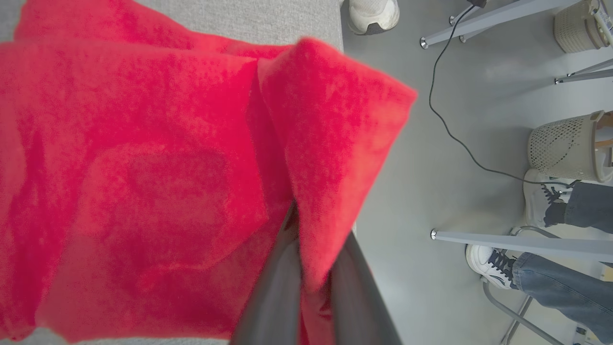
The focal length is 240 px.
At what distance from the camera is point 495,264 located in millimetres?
1030

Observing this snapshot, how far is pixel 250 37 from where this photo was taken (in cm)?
18.8

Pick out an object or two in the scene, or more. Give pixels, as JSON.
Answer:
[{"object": "garment", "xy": [143, 168]}, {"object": "black cable", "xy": [469, 152]}, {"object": "grey cushion", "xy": [249, 19]}]

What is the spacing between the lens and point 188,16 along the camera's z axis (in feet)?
0.56

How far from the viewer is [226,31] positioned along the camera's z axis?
0.595 feet
